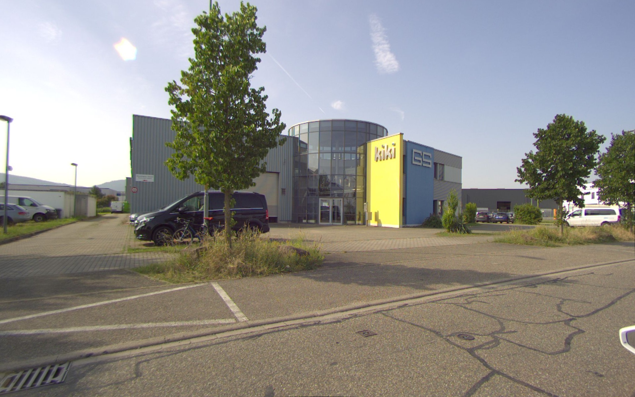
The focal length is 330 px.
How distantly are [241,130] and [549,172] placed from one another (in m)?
15.1

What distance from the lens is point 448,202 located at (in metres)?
18.3

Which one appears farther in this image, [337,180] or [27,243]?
[337,180]

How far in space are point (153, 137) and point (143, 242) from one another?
15933mm

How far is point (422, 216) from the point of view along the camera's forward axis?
28.6 m

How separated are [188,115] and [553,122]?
51.8ft

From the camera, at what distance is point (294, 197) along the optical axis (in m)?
30.9

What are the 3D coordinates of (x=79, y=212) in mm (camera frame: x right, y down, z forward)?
(-25309, 1179, 34315)

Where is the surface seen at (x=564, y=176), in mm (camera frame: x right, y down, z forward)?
(10682, -1005, 14202)

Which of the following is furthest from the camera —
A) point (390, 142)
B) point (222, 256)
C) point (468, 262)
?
point (390, 142)

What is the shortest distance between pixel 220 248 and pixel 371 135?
92.7 feet

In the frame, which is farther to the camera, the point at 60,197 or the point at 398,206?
the point at 60,197

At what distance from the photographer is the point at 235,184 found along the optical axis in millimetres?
7056

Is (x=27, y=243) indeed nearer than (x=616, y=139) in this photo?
Yes

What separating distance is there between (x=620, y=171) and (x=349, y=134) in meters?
21.0

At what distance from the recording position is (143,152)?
24.5 meters

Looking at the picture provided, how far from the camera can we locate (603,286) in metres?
6.30

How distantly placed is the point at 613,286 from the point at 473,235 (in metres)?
9.61

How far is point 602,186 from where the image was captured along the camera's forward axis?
757 inches

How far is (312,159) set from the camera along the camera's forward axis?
3751cm

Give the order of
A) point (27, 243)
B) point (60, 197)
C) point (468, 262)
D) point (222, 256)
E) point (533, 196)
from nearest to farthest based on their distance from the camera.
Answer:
point (222, 256) → point (468, 262) → point (27, 243) → point (533, 196) → point (60, 197)

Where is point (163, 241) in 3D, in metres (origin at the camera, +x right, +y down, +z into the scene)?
(-5.44, 1.34, 11.30)

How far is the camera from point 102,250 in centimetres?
961
